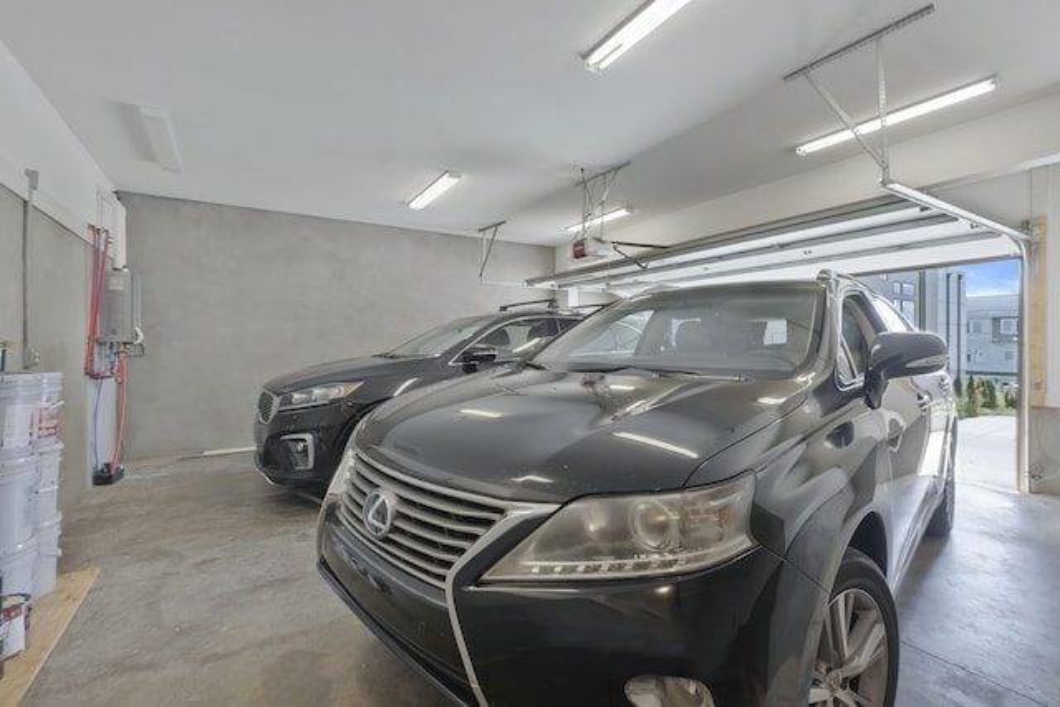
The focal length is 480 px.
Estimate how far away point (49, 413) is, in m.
2.267
